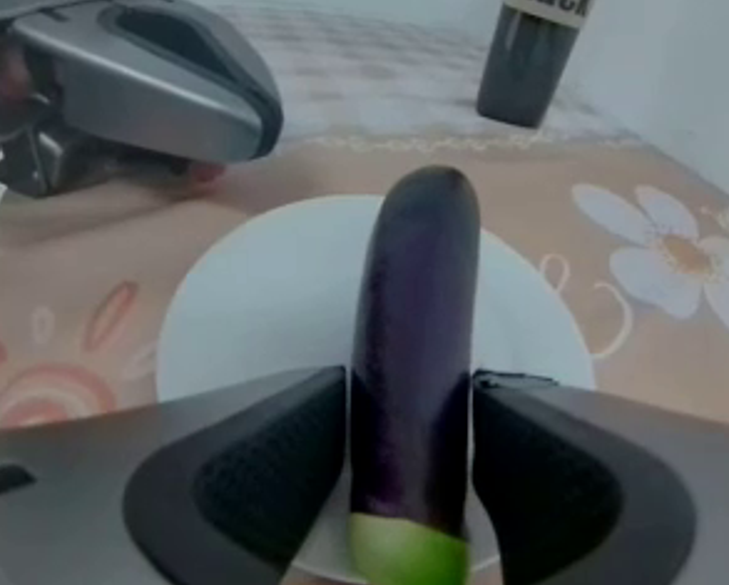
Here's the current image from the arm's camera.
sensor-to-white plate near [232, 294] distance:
139 mm
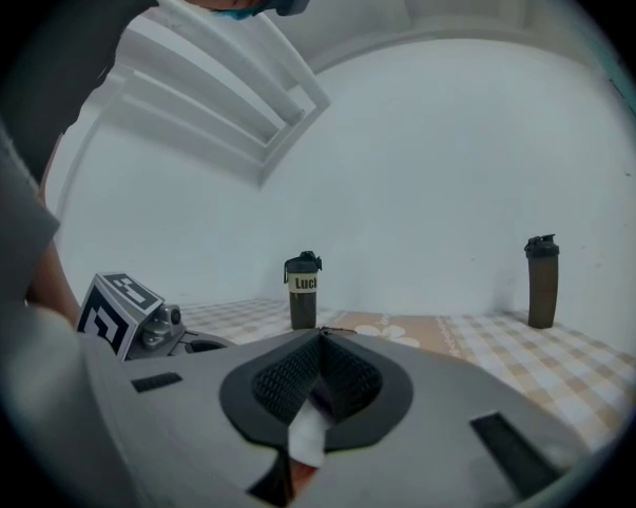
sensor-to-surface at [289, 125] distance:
866 mm
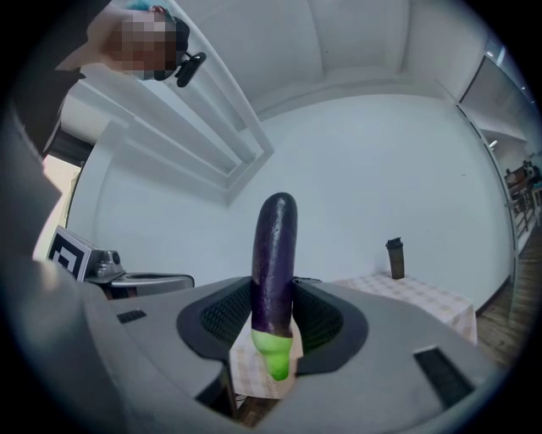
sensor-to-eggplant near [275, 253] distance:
105 mm
